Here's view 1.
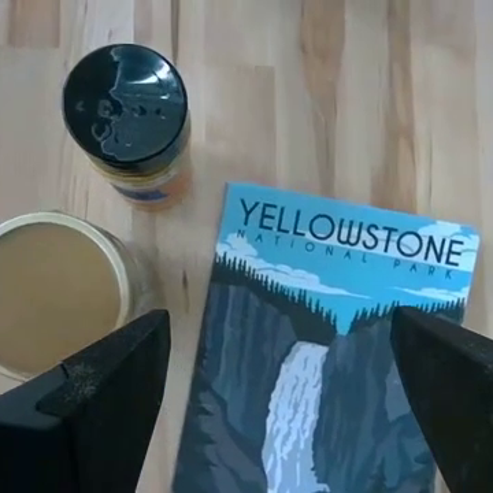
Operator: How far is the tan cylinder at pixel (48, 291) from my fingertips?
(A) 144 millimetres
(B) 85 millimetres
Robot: (B) 85 millimetres
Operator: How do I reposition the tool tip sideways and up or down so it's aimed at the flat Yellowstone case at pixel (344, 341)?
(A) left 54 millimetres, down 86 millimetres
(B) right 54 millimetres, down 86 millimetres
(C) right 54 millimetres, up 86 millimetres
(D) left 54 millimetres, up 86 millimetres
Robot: (B) right 54 millimetres, down 86 millimetres
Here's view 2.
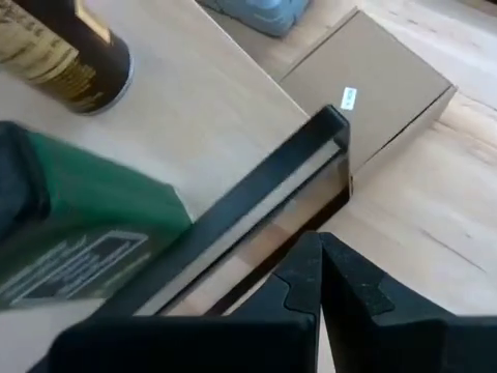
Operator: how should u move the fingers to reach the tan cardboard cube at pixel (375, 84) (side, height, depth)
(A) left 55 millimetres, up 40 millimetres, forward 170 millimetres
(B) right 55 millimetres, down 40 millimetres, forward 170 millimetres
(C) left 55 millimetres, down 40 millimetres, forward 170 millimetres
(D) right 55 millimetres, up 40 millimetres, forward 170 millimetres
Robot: (D) right 55 millimetres, up 40 millimetres, forward 170 millimetres
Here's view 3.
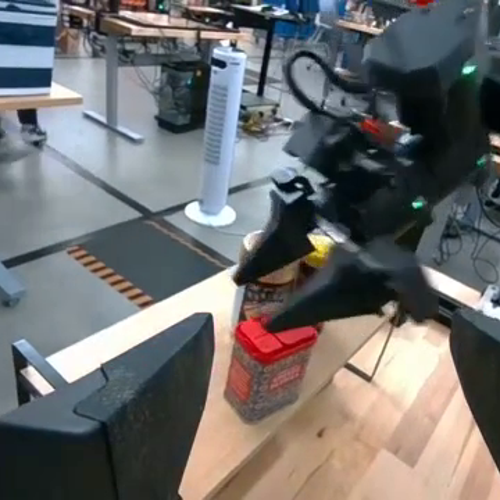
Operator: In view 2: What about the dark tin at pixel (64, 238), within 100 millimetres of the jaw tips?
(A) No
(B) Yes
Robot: (B) Yes
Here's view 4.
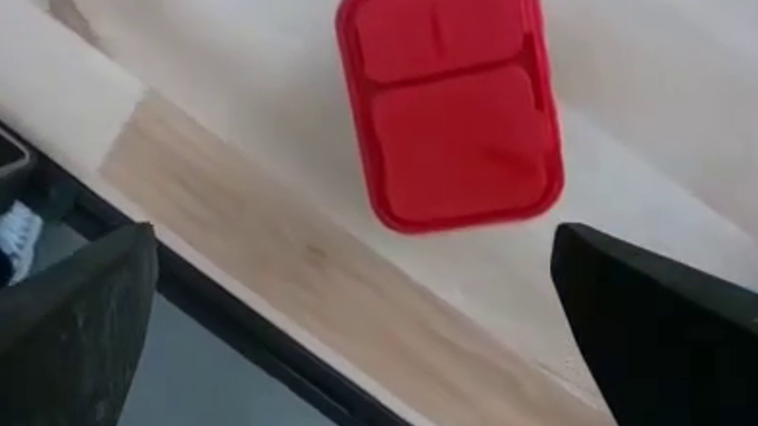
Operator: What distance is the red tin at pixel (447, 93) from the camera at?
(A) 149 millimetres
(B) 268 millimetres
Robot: (A) 149 millimetres
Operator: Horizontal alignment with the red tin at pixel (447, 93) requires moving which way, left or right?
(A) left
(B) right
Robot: (B) right
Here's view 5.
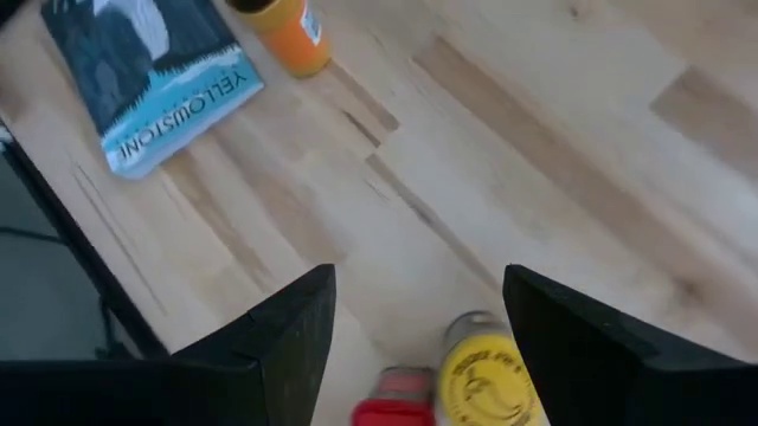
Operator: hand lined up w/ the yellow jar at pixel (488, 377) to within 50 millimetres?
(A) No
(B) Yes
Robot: (A) No
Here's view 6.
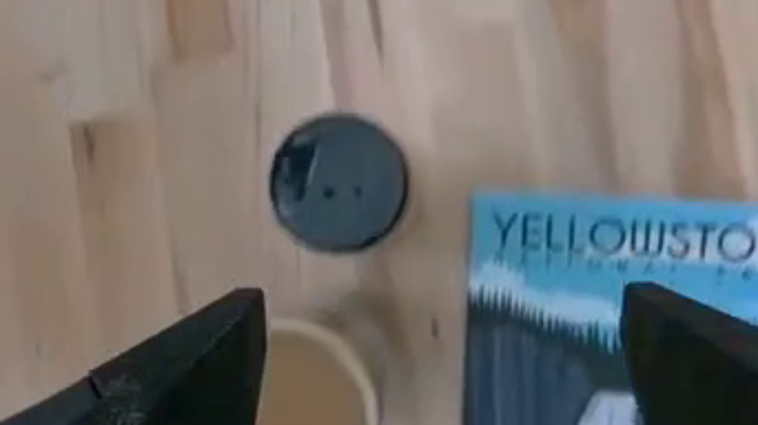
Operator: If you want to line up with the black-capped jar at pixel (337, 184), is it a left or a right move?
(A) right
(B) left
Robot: (B) left
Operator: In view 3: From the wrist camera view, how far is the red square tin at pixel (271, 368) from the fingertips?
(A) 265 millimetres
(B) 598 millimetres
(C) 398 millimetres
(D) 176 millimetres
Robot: (A) 265 millimetres
